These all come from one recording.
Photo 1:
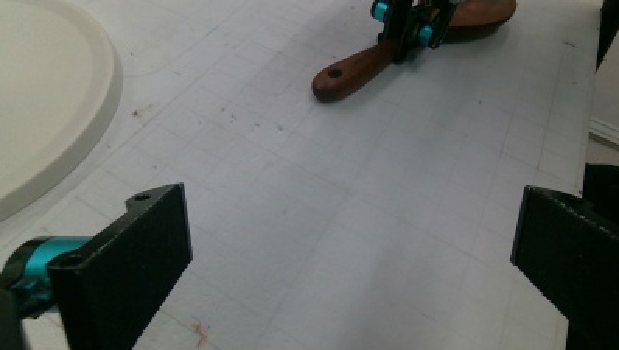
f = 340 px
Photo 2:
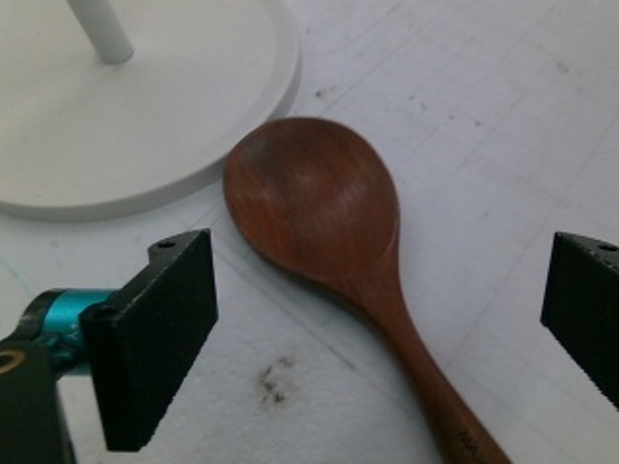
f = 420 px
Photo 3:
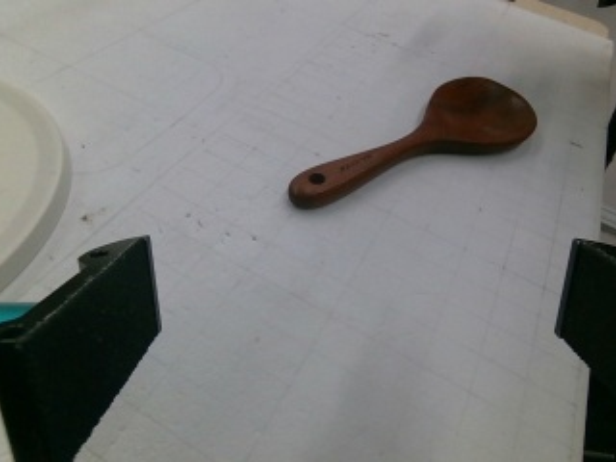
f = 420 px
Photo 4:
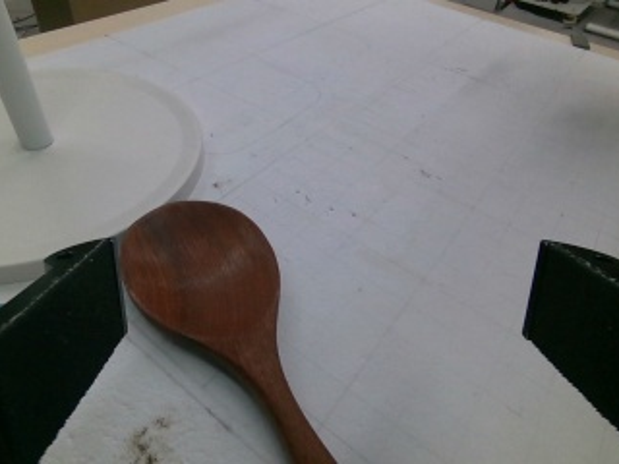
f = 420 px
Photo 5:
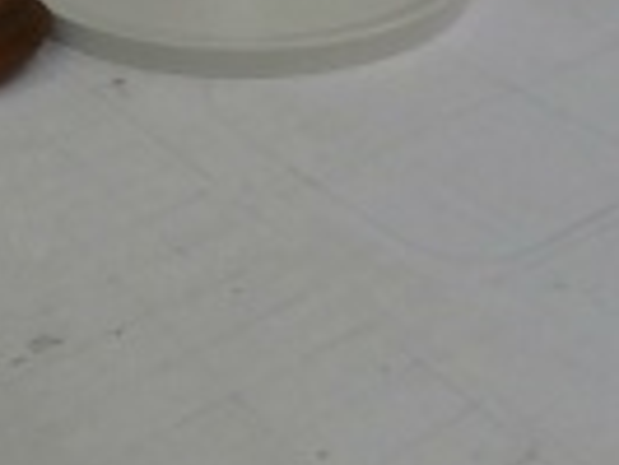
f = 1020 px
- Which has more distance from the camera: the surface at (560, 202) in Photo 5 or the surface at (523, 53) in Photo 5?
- The surface at (523, 53) in Photo 5.
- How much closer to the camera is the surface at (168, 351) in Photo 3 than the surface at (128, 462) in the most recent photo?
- 5.9 cm.
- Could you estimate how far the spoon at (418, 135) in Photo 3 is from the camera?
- 27.7 cm.
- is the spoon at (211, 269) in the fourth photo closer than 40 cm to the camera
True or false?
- True.
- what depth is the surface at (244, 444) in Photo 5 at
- 25.0 cm.
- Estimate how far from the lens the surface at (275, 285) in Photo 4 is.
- 20.3 cm.
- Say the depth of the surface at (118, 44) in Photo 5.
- 39.8 cm.
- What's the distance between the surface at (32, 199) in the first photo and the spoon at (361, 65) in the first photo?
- 20.2 cm.
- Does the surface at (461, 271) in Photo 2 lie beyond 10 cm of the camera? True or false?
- True.
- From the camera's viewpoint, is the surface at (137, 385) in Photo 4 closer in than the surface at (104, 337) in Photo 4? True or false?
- False.
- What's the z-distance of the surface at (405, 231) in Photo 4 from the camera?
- 25.8 cm.
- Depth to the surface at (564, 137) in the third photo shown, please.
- 32.3 cm.
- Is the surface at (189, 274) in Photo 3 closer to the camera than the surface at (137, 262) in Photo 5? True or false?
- True.
